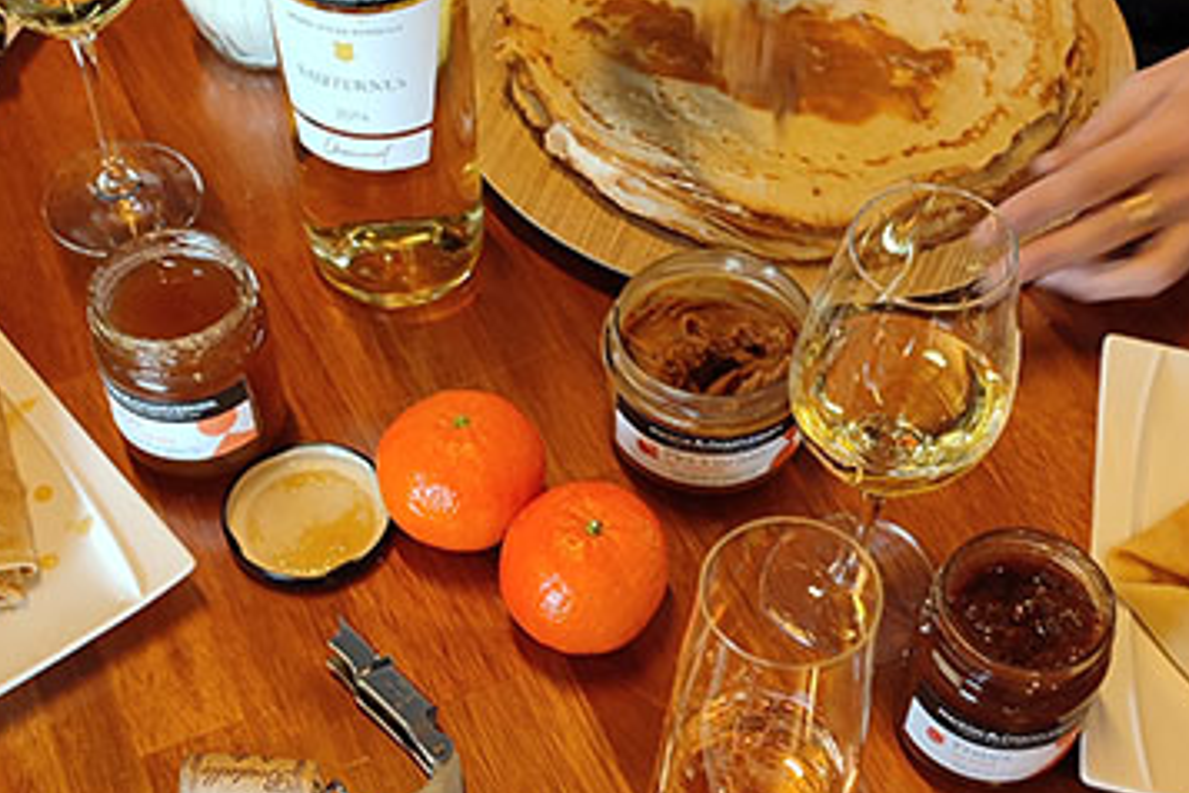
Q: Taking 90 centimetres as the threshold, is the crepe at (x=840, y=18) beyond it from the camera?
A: yes
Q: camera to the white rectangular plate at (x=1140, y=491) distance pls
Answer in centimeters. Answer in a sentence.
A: It's roughly 107.0 centimetres from the lens.
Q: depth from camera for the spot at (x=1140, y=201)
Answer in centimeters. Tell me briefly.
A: Estimated at 110.6 centimetres.
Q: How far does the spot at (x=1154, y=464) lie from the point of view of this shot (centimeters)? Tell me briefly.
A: Depth: 107.9 centimetres.
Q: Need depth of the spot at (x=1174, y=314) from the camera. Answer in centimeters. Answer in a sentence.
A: The spot at (x=1174, y=314) sits about 114.8 centimetres away.
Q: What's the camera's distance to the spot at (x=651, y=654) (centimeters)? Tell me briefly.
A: Estimated at 101.7 centimetres.
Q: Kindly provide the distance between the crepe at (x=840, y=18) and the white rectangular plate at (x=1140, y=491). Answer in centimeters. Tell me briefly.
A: Close to 29.5 centimetres.
